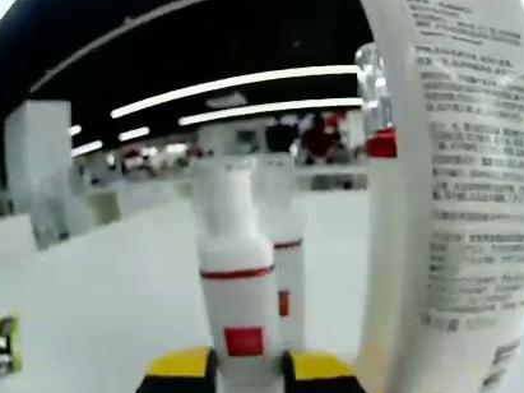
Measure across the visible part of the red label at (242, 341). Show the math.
Real span ≈ 1.4 cm
Edges: (226, 341), (262, 341)
Span in pixels = 262 - 226 = 36 px
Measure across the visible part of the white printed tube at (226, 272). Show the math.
Real span ≈ 2.7 cm
Edges: (200, 275), (273, 268)
Span in pixels = sqrt((273 - 200)^2 + (275 - 268)^2) = 73 px
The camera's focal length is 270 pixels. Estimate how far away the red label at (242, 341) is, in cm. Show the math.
Distance = focal length * real span / span in pixels = 270 * 1.4 / 36 = 10.5 cm
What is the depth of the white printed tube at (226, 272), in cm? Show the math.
Distance = focal length * real span / span in pixels = 270 * 2.7 / 73 = 10.0 cm
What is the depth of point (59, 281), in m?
0.315
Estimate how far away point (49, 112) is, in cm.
321.5
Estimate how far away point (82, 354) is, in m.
0.168
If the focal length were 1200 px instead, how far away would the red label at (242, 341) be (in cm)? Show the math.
Distance = focal length * real span / span in pixels = 1200 * 1.4 / 36 = 46.7 cm
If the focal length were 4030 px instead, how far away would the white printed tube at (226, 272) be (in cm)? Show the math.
Distance = focal length * real span / span in pixels = 4030 * 2.7 / 73 = 149.1 cm
